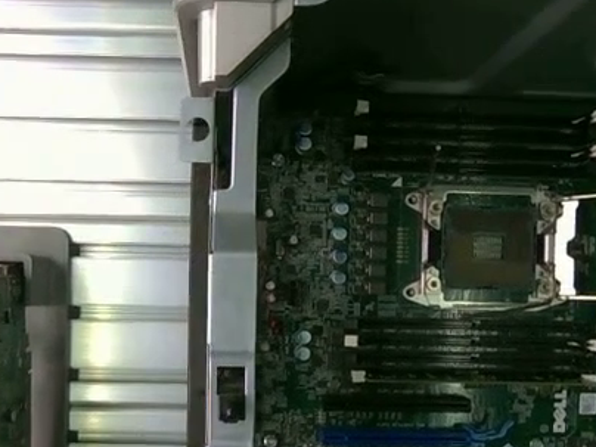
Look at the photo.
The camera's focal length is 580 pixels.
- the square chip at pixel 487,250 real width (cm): 5.7
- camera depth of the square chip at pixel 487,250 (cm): 35.2
